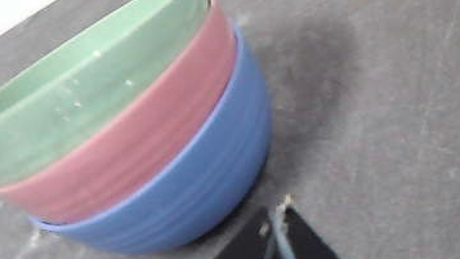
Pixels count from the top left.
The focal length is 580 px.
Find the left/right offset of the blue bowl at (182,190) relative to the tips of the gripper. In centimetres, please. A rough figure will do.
4 cm to the left
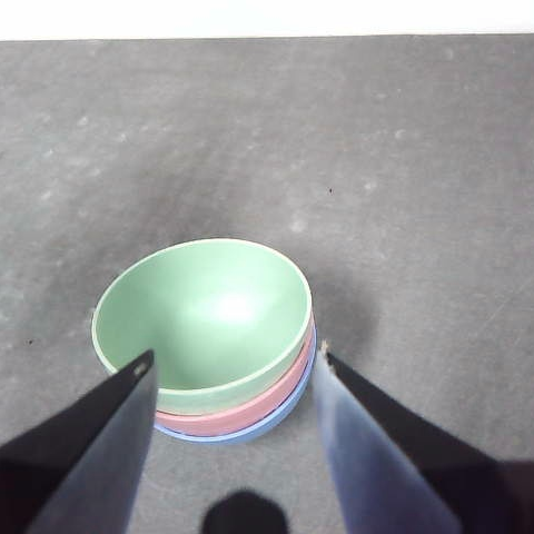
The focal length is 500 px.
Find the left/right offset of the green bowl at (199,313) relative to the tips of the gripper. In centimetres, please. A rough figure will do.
3 cm to the left
